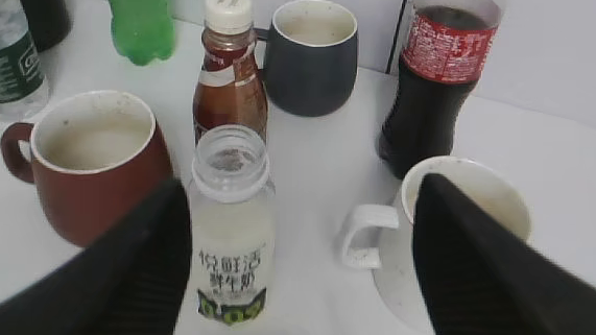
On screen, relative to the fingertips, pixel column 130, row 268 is lower.
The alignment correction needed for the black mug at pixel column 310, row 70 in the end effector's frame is 0.9cm right and 7.4cm down.
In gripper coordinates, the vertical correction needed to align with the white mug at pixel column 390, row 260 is 14.9cm down.
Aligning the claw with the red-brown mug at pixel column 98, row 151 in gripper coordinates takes 15.0cm left and 11.2cm down.
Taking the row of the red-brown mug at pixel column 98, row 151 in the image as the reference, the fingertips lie below it.
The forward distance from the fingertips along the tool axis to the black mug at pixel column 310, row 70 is 31.0cm.
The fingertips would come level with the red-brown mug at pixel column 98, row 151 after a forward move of 24.0cm.
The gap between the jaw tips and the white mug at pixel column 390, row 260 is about 22.4cm.
